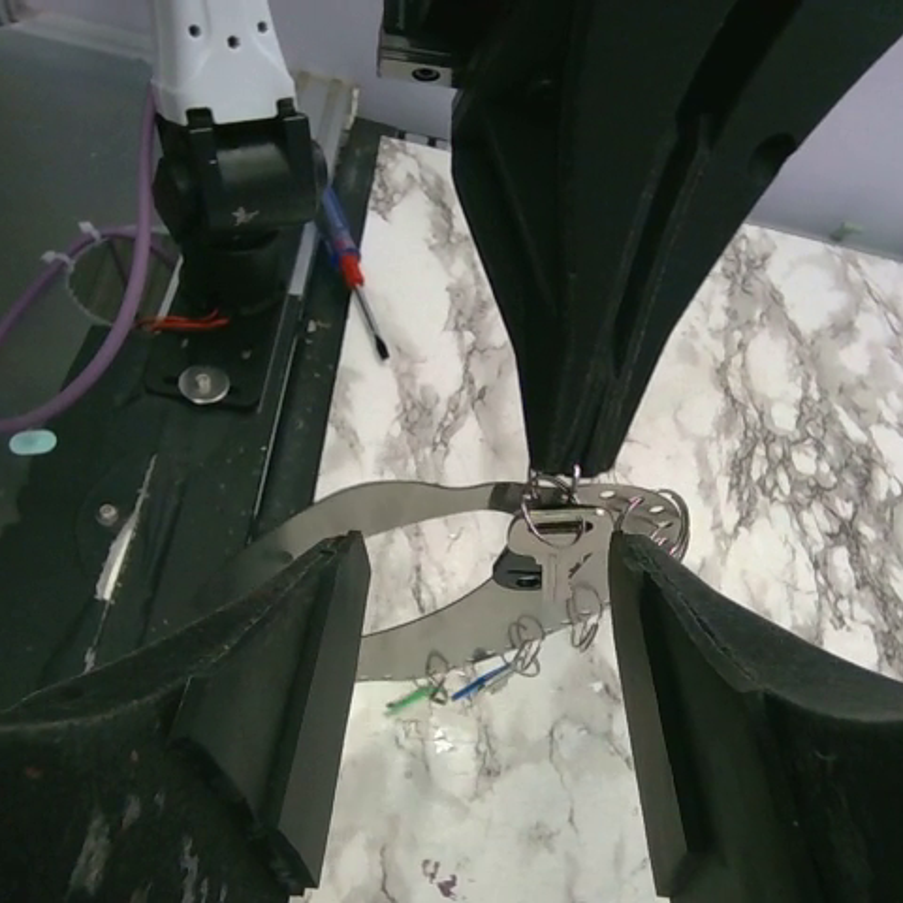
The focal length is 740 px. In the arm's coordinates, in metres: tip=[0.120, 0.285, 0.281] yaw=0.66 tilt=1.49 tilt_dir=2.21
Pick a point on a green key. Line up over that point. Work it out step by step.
Green key: at (405, 700)
Where the gripper would land: (350, 804)
Gap right in the picture ≈ 0.022 m
Gap up in the picture ≈ 0.050 m
Picture right, in the arm's axes = (cos(yaw), sin(yaw)) = (cos(0.66), sin(0.66)) = (0.790, 0.613)
Picture up, in the arm's axes = (-sin(yaw), cos(yaw)) = (-0.613, 0.790)
Move = gap right × picture right + gap up × picture up = 0.022 × (0.790, 0.613) + 0.050 × (-0.613, 0.790) = (-0.013, 0.053) m
Goal = tip + move = (0.120, 0.285) + (-0.013, 0.053) = (0.107, 0.338) m
Length of the move = √((-0.013)² + 0.053²) = 0.055 m
Already lined up (within 0.02 m)? 0.055 ≥ 0.02, so no
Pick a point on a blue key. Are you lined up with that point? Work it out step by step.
Blue key: at (484, 683)
Where the gripper would land: (350, 804)
Gap right in the picture ≈ 0.065 m
Gap up in the picture ≈ 0.063 m
Picture right, in the arm's axes = (cos(yaw), sin(yaw)) = (cos(0.66), sin(0.66)) = (0.790, 0.613)
Picture up, in the arm's axes = (-sin(yaw), cos(yaw)) = (-0.613, 0.790)
Move = gap right × picture right + gap up × picture up = 0.065 × (0.790, 0.613) + 0.063 × (-0.613, 0.790) = (0.013, 0.090) m
Goal = tip + move = (0.120, 0.285) + (0.013, 0.090) = (0.133, 0.375) m
Length of the move = √(0.013² + 0.090²) = 0.091 m
Lined up (within 0.02 m)? 0.091 ≥ 0.02, so no
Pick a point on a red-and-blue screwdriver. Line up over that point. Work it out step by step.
Red-and-blue screwdriver: at (354, 283)
Where the gripper would land: (350, 804)
Gap right in the picture ≈ -0.039 m
Gap up in the picture ≈ 0.351 m
Picture right, in the arm's axes = (cos(yaw), sin(yaw)) = (cos(0.66), sin(0.66)) = (0.790, 0.613)
Picture up, in the arm's axes = (-sin(yaw), cos(yaw)) = (-0.613, 0.790)
Move = gap right × picture right + gap up × picture up = -0.039 × (0.790, 0.613) + 0.351 × (-0.613, 0.790) = (-0.246, 0.253) m
Goal = tip + move = (0.120, 0.285) + (-0.246, 0.253) = (-0.126, 0.538) m
Length of the move = √((-0.246)² + 0.253²) = 0.353 m
Already lined up (within 0.02 m)? 0.353 ≥ 0.02, so no
